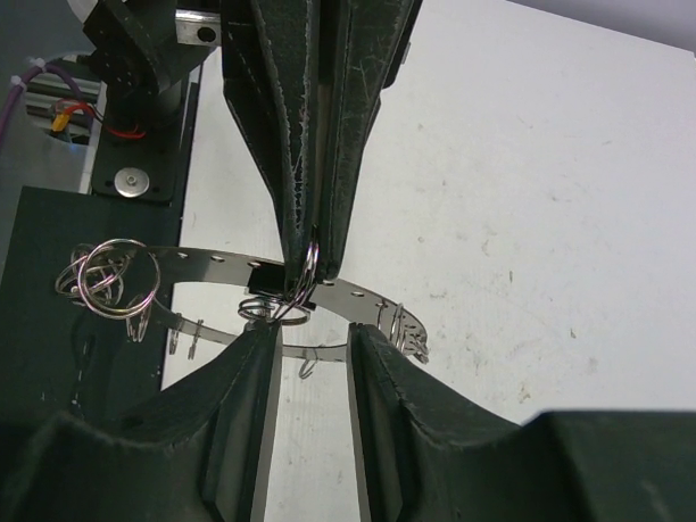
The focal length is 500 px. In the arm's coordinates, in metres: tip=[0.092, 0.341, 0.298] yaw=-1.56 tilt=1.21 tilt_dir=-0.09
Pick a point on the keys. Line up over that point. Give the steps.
Keys: pixel (304, 287)
Spot straight below the gripper: (226, 401)
Gap right in the image ≈ -0.007 m (measured in the arm's xy plane; from this camera angle, the point appears right of the landing spot)
Gap up in the image ≈ 0.008 m
Image right, in the arm's axes = (cos(yaw), sin(yaw)) = (cos(-1.56), sin(-1.56)) = (0.011, -1.000)
Image up, in the arm's axes = (-sin(yaw), cos(yaw)) = (1.000, 0.011)
Move = gap right × image right + gap up × image up = -0.007 × (0.011, -1.000) + 0.008 × (1.000, 0.011) = (0.008, 0.007) m
Target = tip + move = (0.092, 0.341) + (0.008, 0.007) = (0.100, 0.348) m
Length of the move = √(0.008² + 0.007²) = 0.011 m
Lined up to begin with (within 0.02 m)? 0.011 < 0.02, so yes
